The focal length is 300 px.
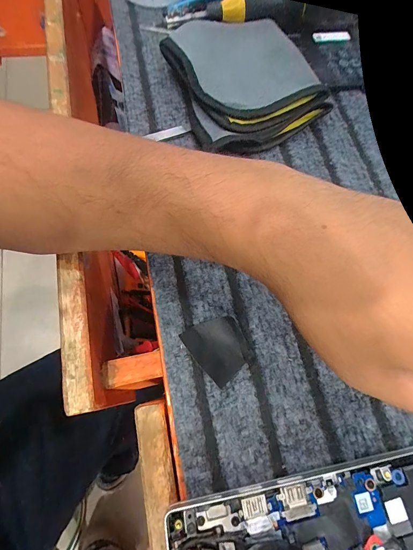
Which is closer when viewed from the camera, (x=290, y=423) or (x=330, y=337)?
(x=330, y=337)

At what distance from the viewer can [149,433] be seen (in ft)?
0.57

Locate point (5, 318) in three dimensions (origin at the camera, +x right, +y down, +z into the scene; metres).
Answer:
(-0.631, 0.136, 0.940)

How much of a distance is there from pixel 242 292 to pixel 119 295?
17.1 centimetres

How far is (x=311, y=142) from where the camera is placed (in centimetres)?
26.1

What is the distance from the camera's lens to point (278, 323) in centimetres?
20.1

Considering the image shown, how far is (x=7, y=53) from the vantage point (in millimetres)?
566

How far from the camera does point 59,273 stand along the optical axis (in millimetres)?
201

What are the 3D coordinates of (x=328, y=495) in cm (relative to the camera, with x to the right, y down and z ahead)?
(6.4, 11.6, 15.7)

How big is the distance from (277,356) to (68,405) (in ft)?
0.42

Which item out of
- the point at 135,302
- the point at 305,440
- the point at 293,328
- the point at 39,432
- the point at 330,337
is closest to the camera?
the point at 330,337

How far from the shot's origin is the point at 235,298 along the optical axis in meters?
0.20

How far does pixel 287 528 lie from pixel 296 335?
101 mm

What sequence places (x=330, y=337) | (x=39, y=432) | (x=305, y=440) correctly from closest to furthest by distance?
(x=330, y=337) < (x=305, y=440) < (x=39, y=432)

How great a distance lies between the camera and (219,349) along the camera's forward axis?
19.0cm

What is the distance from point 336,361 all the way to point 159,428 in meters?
0.11

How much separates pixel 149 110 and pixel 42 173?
14.4cm

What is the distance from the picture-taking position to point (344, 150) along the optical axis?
10.39 inches

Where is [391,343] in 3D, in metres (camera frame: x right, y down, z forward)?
(0.067, 0.025, 0.108)

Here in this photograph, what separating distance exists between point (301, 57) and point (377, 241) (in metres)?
0.24

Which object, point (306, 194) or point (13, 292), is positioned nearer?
point (306, 194)

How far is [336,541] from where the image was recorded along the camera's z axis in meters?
0.15

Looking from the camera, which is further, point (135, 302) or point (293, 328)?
point (135, 302)
